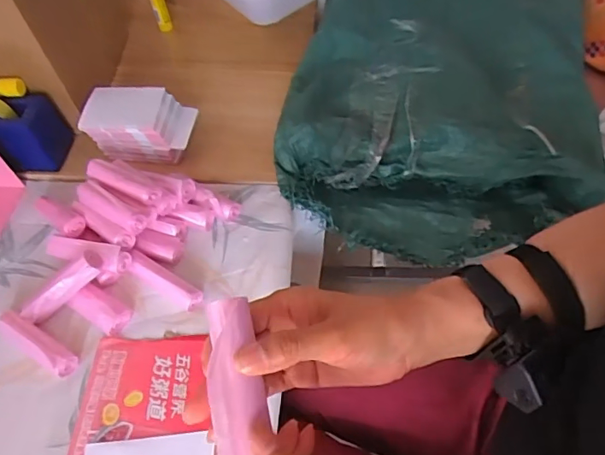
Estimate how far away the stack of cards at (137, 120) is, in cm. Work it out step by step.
Edges: (79, 118), (194, 127)
Real span: about 17.7 cm
Apparent span = sqrt((194 - 79)^2 + (127 - 118)^2) = 115 px
Focal length: about 500 px
Distance = focal length * real span / apparent span = 500 * 17.7 / 115 = 77.0 cm
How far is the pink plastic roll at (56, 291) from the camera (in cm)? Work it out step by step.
Edges: (25, 319), (99, 255)
Real span: about 11.9 cm
Apparent span = sqrt((99 - 25)^2 + (319 - 255)^2) = 98 px
Distance = focal length * real span / apparent span = 500 * 11.9 / 98 = 60.7 cm
